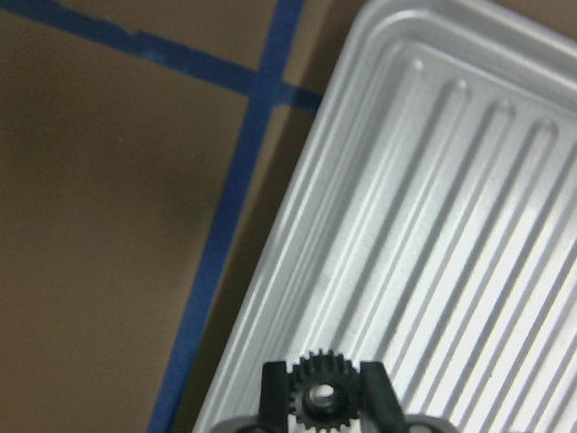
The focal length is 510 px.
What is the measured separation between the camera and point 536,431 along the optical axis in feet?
0.80

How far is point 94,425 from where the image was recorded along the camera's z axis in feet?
0.74

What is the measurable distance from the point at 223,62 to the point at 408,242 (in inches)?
4.14

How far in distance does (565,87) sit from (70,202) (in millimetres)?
206

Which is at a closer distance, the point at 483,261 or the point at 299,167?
the point at 299,167

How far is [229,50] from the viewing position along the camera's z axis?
19.7 centimetres

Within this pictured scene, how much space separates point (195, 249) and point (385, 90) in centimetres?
10.0

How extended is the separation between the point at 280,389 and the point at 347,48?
0.12 meters

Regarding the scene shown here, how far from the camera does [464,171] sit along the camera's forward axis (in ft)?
0.70

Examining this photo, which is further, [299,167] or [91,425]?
[91,425]

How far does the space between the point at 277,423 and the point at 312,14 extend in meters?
0.15

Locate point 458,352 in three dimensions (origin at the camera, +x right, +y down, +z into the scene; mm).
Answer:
(76, 61, 230)

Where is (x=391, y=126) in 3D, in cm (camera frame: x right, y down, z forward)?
(4.1, -3.6, 20.6)

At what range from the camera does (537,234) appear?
0.22 meters

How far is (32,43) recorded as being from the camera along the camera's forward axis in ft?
0.63

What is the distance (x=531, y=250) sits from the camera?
0.733 feet

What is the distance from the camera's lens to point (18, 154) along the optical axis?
20.0 cm

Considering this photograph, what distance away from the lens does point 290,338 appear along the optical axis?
8.71 inches

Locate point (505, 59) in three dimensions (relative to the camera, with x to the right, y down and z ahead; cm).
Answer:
(8.6, -6.2, 20.3)

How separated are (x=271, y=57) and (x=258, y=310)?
0.338 ft
